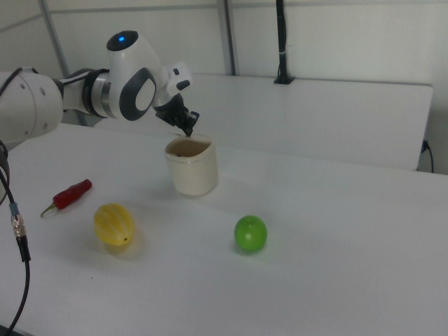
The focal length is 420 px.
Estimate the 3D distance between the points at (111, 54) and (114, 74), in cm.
4.2
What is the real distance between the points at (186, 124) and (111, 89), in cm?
29.3
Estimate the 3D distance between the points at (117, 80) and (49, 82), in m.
0.18
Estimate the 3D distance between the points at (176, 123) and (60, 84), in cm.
33.6
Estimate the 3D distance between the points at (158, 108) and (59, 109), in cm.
34.2
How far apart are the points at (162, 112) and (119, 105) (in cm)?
18.3
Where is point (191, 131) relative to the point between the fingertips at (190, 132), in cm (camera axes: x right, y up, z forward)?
0.5, 0.2, -2.1
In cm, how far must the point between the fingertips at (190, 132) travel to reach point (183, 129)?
3.5
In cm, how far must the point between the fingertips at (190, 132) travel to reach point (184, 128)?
4.6
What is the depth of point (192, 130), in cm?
115.4
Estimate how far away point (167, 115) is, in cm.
103.6
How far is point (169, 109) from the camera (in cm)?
102.0
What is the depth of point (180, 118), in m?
1.08
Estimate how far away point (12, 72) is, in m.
0.67
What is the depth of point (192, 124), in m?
1.09
